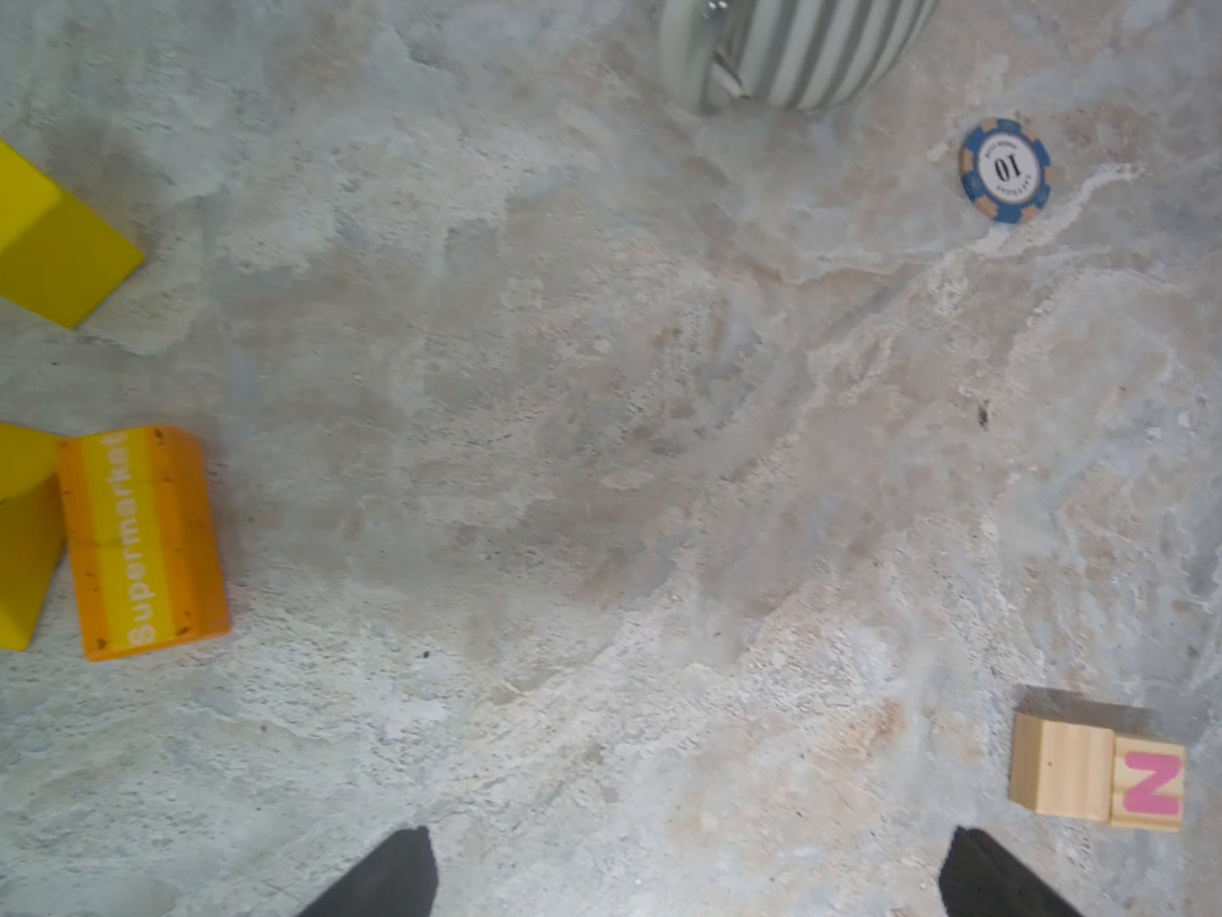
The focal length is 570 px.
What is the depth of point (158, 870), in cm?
16.3
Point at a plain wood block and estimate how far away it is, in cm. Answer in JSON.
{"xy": [1063, 755], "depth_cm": 19.9}
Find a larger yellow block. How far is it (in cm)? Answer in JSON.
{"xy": [34, 265], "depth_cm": 15.2}
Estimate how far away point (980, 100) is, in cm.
23.3
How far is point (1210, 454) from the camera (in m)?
0.237
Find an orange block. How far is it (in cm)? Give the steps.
Pixel: (152, 599)
Endpoints: (123, 431), (159, 648)
Size in the image = √((159 - 123)² + (648 - 431)²) = 220 px
Physical size ≈ 5.8 cm
Depth = focal length × physical size / size in the image = 570 × 5.8 / 220 = 15.0 cm
